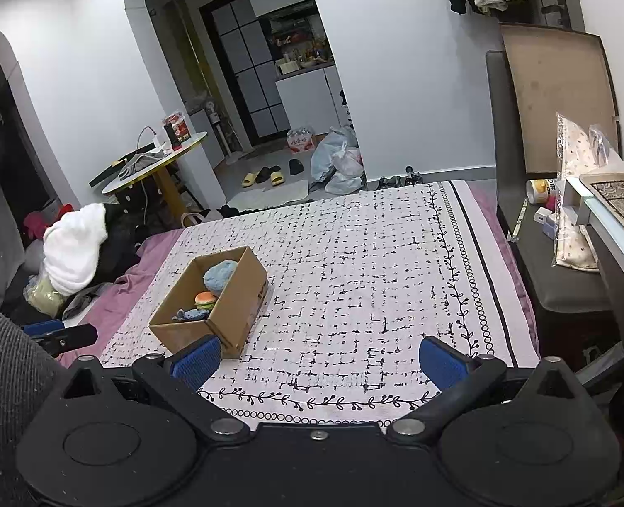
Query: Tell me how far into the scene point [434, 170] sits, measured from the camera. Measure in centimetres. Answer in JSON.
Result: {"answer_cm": 161.9}
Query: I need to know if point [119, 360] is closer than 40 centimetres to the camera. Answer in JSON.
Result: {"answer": false}
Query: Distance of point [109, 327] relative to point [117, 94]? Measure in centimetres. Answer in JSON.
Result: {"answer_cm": 165.9}
